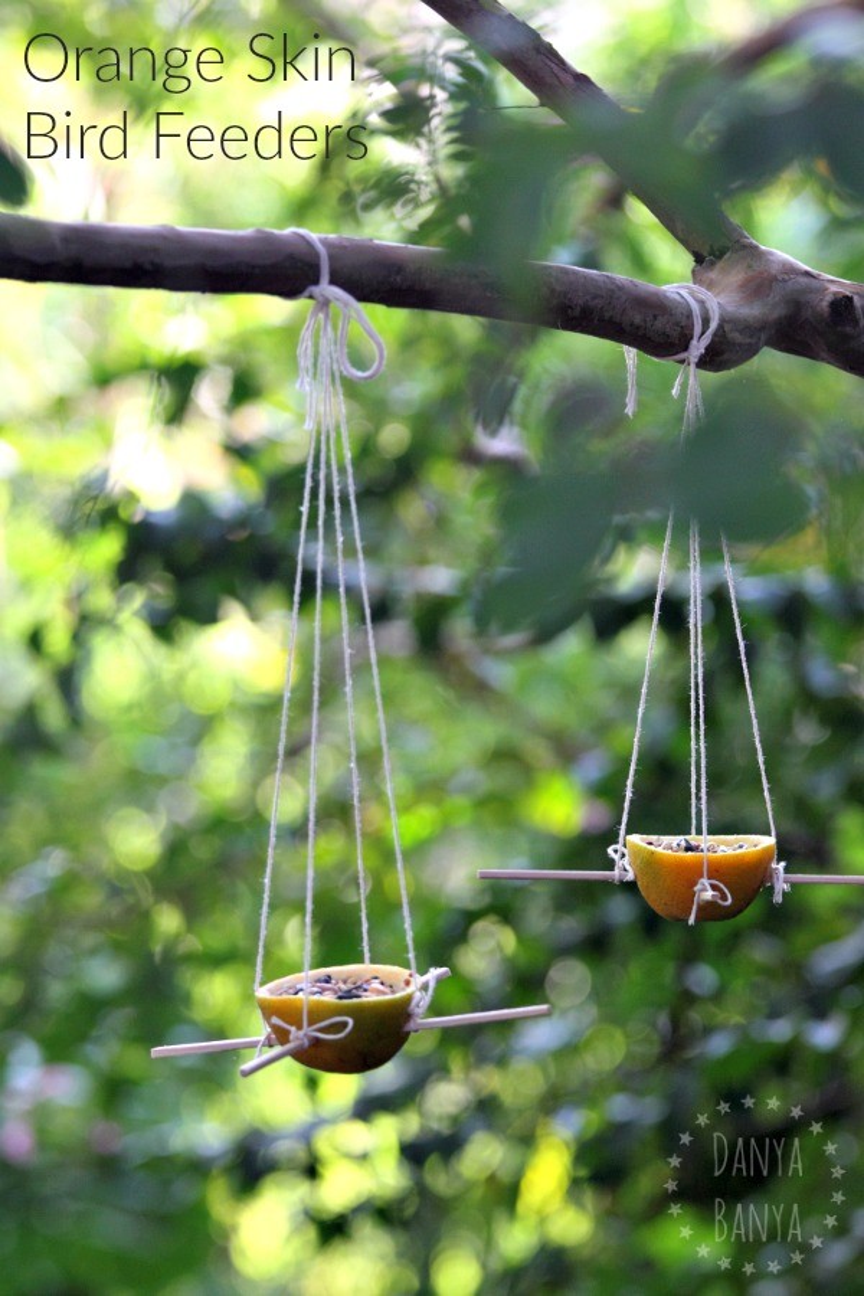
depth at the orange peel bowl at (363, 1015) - 105.8 cm
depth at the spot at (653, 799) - 166.2 cm
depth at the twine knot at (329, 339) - 104.6 cm
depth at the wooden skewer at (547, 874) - 108.7 cm
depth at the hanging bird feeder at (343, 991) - 112.0 cm
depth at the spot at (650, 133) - 67.2 cm
